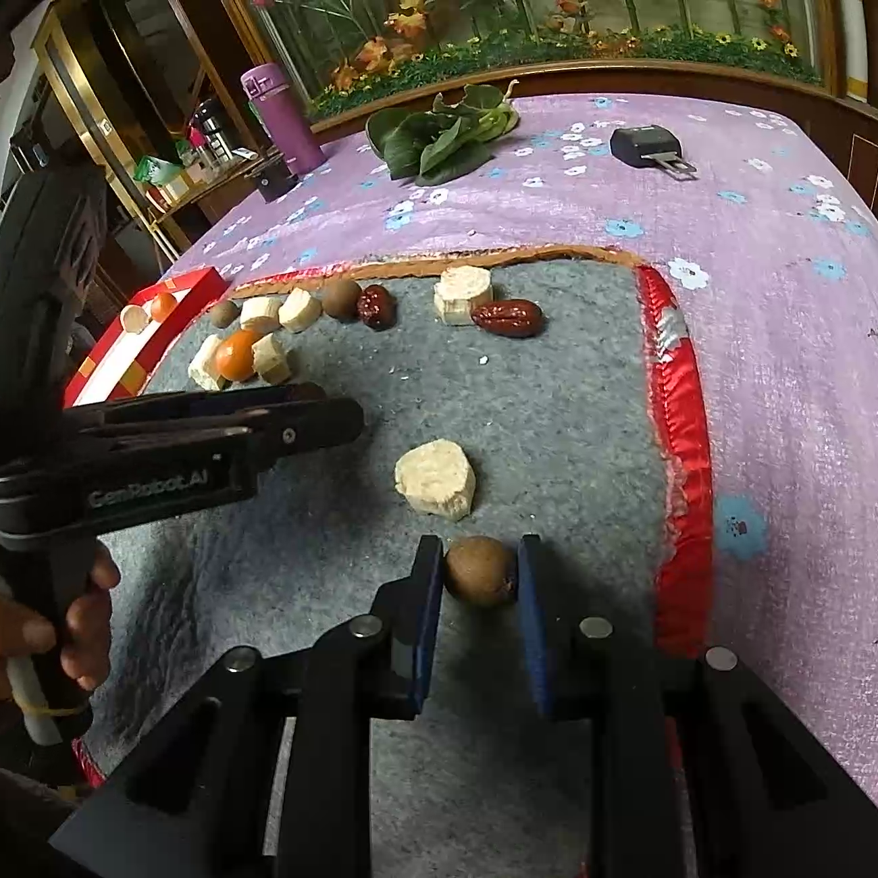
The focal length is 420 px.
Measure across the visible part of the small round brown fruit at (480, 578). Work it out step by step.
Actual span ≈ 2.0 cm
Opposite edges: (480, 535), (480, 606)
Apparent span = 606 − 535 = 71 px
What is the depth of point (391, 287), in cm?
22.5
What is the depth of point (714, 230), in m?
0.195
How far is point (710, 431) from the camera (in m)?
0.134
